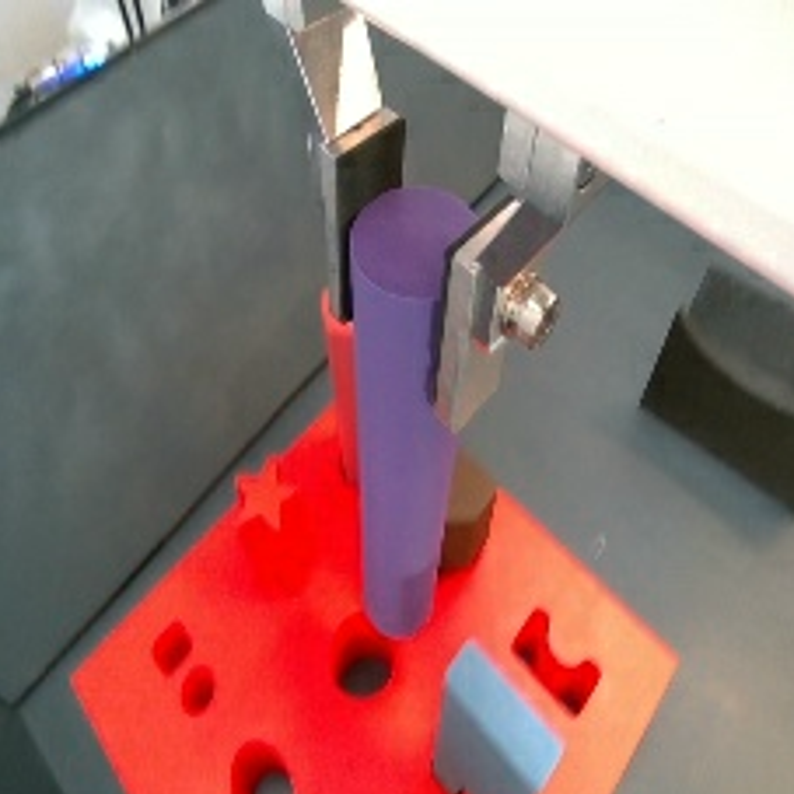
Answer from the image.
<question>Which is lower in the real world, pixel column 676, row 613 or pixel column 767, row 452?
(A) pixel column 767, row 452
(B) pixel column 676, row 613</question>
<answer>(B) pixel column 676, row 613</answer>
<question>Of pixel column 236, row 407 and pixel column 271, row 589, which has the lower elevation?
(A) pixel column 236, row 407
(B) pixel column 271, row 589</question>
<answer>(A) pixel column 236, row 407</answer>
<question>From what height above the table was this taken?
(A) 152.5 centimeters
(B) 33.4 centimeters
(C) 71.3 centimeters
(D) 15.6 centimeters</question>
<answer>(B) 33.4 centimeters</answer>
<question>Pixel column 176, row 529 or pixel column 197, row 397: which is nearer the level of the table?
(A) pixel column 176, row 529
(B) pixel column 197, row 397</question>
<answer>(A) pixel column 176, row 529</answer>
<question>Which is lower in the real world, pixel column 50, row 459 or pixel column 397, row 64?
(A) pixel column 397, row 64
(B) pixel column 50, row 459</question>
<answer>(B) pixel column 50, row 459</answer>
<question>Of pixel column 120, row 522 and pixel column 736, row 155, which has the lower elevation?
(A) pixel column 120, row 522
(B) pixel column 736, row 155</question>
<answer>(A) pixel column 120, row 522</answer>
